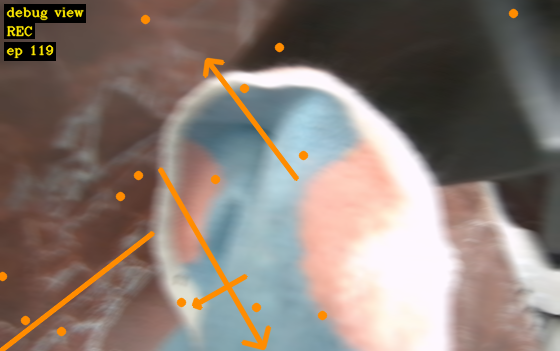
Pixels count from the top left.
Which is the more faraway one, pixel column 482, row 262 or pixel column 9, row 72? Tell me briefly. Pixel column 482, row 262 lies farther out.
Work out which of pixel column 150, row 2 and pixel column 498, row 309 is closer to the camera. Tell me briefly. It looks like pixel column 150, row 2 is nearer.
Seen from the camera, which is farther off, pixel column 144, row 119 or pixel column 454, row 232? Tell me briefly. Farther: pixel column 454, row 232
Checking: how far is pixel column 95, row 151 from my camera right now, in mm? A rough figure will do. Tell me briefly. 192 millimetres, roughly.
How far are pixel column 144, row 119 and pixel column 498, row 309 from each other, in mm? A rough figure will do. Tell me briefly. roughly 458 millimetres
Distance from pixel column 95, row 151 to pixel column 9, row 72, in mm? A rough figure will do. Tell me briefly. My estimate is 57 millimetres.
